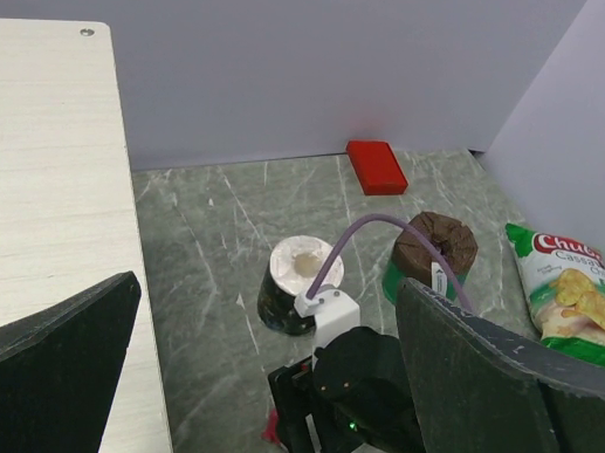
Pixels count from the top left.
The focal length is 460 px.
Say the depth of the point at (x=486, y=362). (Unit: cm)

8.3 cm

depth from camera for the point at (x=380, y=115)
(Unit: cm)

89.5 cm

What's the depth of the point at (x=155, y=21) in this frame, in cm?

62.0 cm

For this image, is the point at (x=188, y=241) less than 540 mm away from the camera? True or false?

false

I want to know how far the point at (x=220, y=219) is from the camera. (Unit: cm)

75.0 cm

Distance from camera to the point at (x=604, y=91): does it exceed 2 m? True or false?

false

